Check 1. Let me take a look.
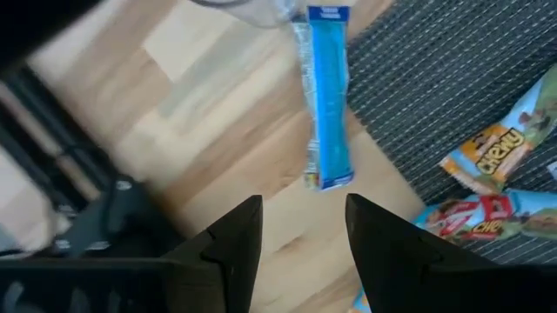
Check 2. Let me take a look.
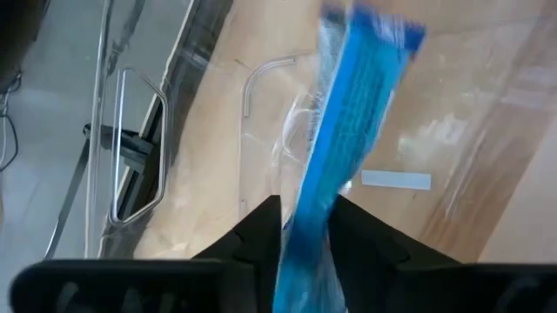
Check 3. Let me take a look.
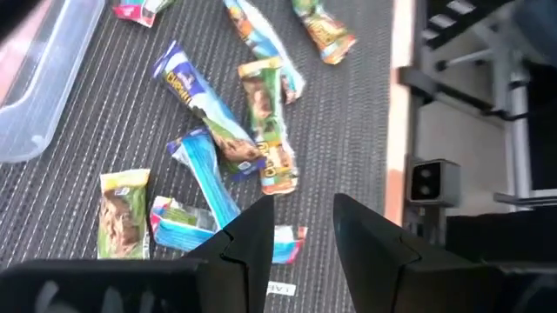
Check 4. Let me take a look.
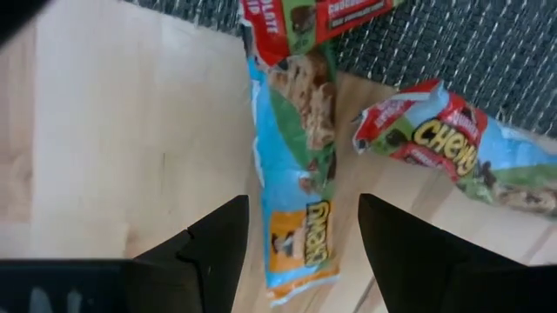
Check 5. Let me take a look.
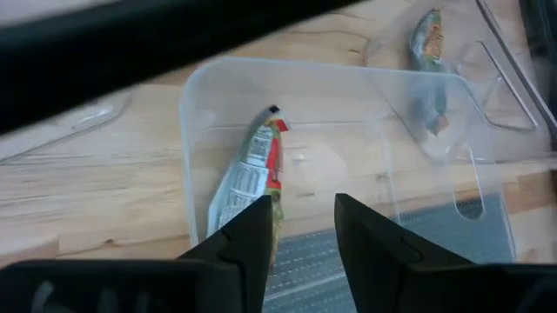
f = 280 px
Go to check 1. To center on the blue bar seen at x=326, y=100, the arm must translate right.
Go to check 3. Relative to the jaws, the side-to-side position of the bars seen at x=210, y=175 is 0.067m left.
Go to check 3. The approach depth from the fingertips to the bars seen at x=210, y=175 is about 0.112m.
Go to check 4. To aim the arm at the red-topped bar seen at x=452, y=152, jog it 0.055m right and 0.022m up.
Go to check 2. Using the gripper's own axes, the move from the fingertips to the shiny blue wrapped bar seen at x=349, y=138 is 0.014m right, 0.029m up and 0.002m back.
